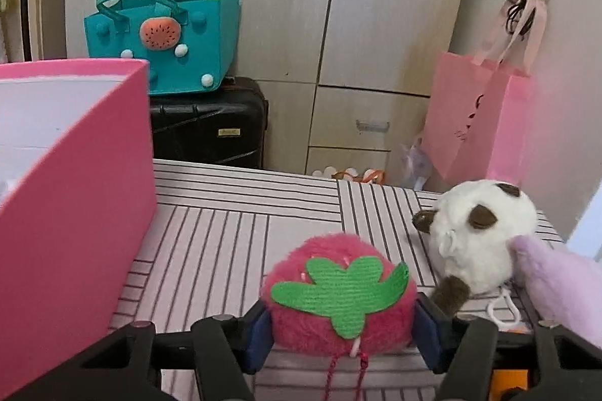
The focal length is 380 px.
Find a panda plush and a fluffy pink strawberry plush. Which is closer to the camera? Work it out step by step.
Panda plush: at (472, 222), depth ≈ 21.5 cm
Fluffy pink strawberry plush: at (337, 300), depth ≈ 13.5 cm
Compare the depths: 13.5 < 21.5
Closer: fluffy pink strawberry plush
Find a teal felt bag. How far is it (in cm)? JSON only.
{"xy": [185, 38], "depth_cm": 64.0}
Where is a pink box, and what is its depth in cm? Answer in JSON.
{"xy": [37, 286], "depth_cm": 9.9}
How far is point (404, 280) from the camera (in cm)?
13.8
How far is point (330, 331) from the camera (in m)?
0.131
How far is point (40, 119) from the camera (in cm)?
19.8
